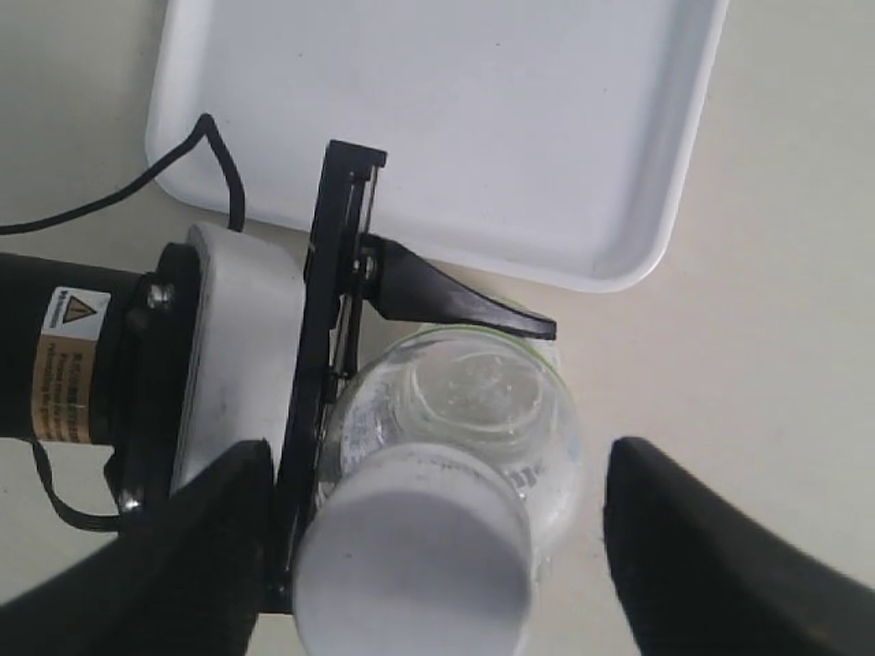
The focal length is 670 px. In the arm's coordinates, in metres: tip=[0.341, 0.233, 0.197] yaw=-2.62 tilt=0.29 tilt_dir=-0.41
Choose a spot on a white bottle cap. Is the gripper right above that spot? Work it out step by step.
White bottle cap: pixel (414, 561)
Where the gripper would land: (444, 492)
Gap right in the picture ≈ -0.003 m
Gap up in the picture ≈ -0.005 m
Picture right, in the arm's axes = (cos(yaw), sin(yaw)) = (cos(-2.62), sin(-2.62)) = (-0.867, -0.498)
Picture up, in the arm's axes = (-sin(yaw), cos(yaw)) = (0.498, -0.867)
Move = gap right × picture right + gap up × picture up = -0.003 × (-0.867, -0.498) + (-0.005) × (0.498, -0.867) = (0.000, 0.006) m
Goal = tip + move = (0.341, 0.233) + (0.000, 0.006) = (0.341, 0.239) m
Length of the move = √(0.000² + 0.006²) = 0.006 m
Lined up (within 0.02 m)? 0.006 < 0.02, so yes
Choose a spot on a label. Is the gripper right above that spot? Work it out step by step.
Label: pixel (77, 310)
Where the gripper would land: (444, 492)
Gap right in the picture ≈ -0.118 m
Gap up in the picture ≈ 0.019 m
Picture right, in the arm's axes = (cos(yaw), sin(yaw)) = (cos(-2.62), sin(-2.62)) = (-0.867, -0.498)
Picture up, in the arm's axes = (-sin(yaw), cos(yaw)) = (0.498, -0.867)
Move = gap right × picture right + gap up × picture up = -0.118 × (-0.867, -0.498) + 0.019 × (0.498, -0.867) = (0.112, 0.042) m
Goal = tip + move = (0.341, 0.233) + (0.112, 0.042) = (0.453, 0.275) m
Length of the move = √(0.112² + 0.042²) = 0.120 m
Lined up (within 0.02 m)? 0.120 ≥ 0.02, so no
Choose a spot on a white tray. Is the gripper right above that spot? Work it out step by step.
White tray: pixel (533, 122)
Where the gripper would land: (444, 492)
Gap right in the picture ≈ 0.007 m
Gap up in the picture ≈ 0.097 m
Picture right, in the arm's axes = (cos(yaw), sin(yaw)) = (cos(-2.62), sin(-2.62)) = (-0.867, -0.498)
Picture up, in the arm's axes = (-sin(yaw), cos(yaw)) = (0.498, -0.867)
Move = gap right × picture right + gap up × picture up = 0.007 × (-0.867, -0.498) + 0.097 × (0.498, -0.867) = (0.042, -0.088) m
Goal = tip + move = (0.341, 0.233) + (0.042, -0.088) = (0.383, 0.145) m
Length of the move = √(0.042² + (-0.088)²) = 0.098 m
Lined up (within 0.02 m)? 0.098 ≥ 0.02, so no
